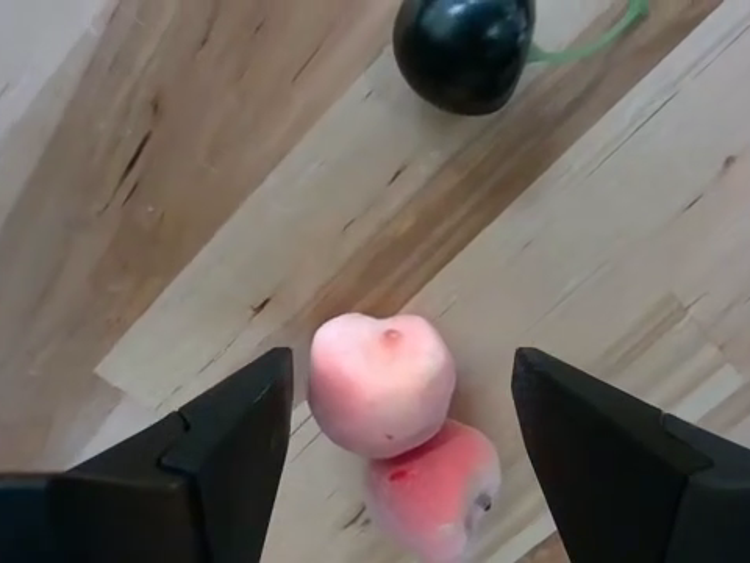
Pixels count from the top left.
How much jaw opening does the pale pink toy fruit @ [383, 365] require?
Around 3.0 cm, I'd say.
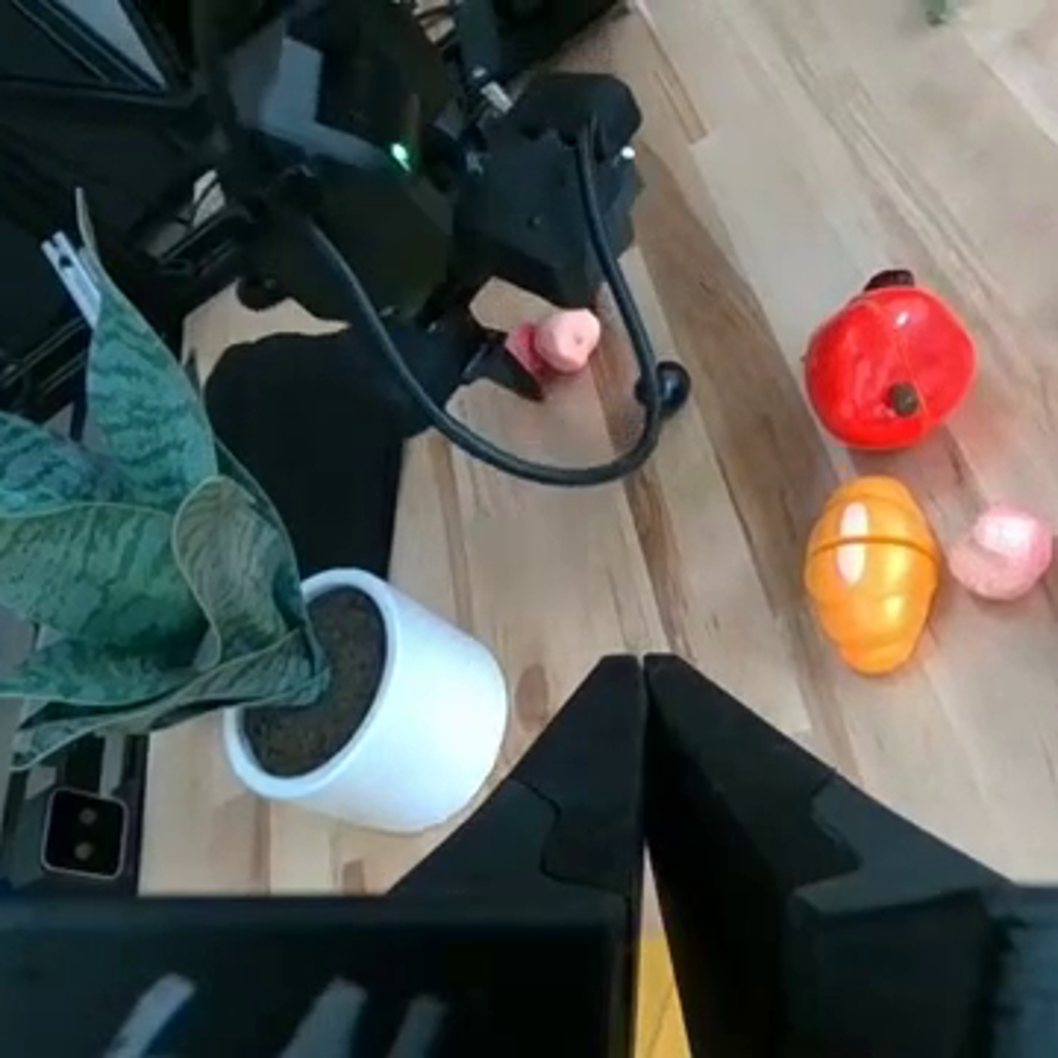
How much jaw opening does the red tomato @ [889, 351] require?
Around 6.0 cm, I'd say.
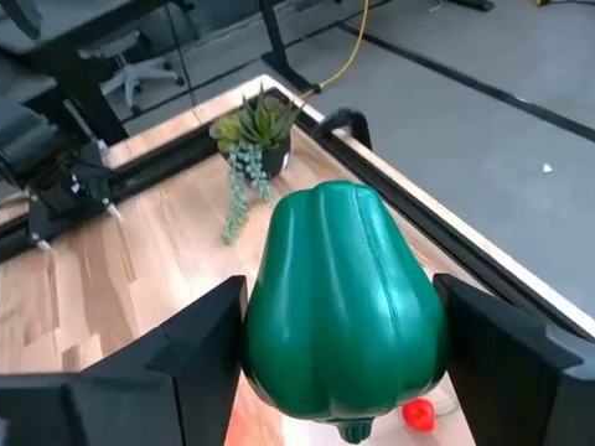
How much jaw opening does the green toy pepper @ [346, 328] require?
Around 4.4 cm, I'd say.
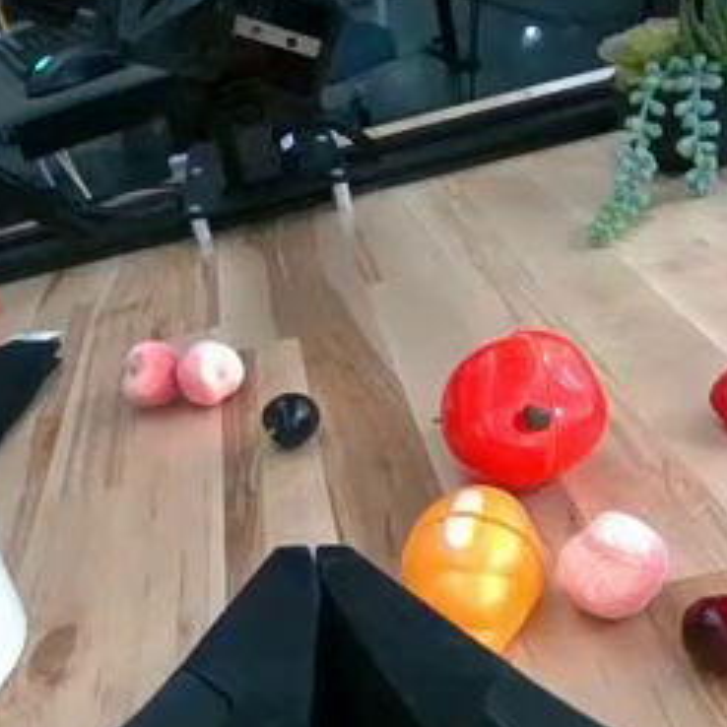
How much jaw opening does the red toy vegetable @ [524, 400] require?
Around 5.9 cm, I'd say.
